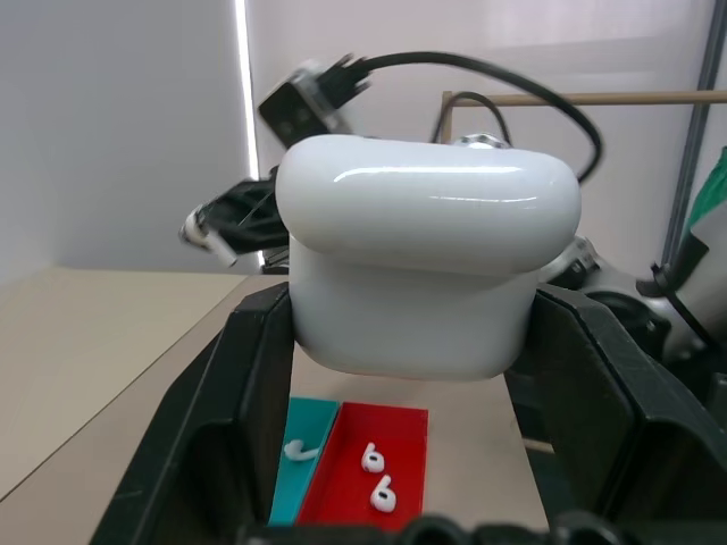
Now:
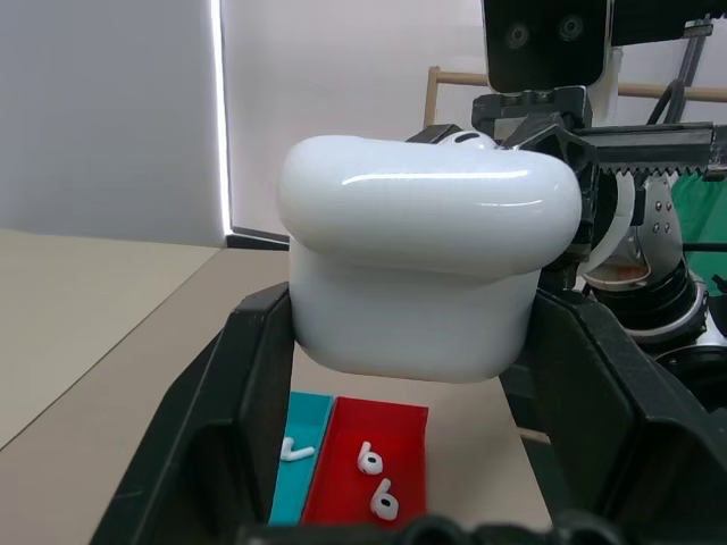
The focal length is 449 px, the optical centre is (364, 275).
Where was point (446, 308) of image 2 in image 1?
moved
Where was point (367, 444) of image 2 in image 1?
[371, 445]
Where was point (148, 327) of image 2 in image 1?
[178, 348]
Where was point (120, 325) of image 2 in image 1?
[155, 346]
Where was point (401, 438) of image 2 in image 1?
[403, 440]
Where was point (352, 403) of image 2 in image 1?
[357, 408]
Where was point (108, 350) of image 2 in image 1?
[143, 368]
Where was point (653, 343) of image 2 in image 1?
hidden
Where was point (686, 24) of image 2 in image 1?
moved
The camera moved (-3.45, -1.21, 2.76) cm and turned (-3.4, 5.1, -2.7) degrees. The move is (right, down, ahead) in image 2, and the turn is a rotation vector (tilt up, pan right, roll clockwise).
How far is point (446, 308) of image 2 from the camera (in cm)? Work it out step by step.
Same point in image 1: it moved, so can't triangulate
Depth by eye ≈ 8.8 cm
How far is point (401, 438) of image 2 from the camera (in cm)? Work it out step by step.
Same point in image 1: (403, 440)
Lens distortion: small
With the camera's turn undone = (403, 440) rotated by (3.4, -5.1, 2.7) degrees = (356, 411)
Parallax in x = 356 − 401 = -45 px
Pixels from centre = 356 − 364 = -8 px
Depth = (focal length × move right − pixels from centre × move ahead) / parallax = (449 × (-3.45) − (-8) × 2.76) / (-45) = (-1549.05 − (-22.08)) / (-45) = -1526.97 / (-45) = 33.9 cm
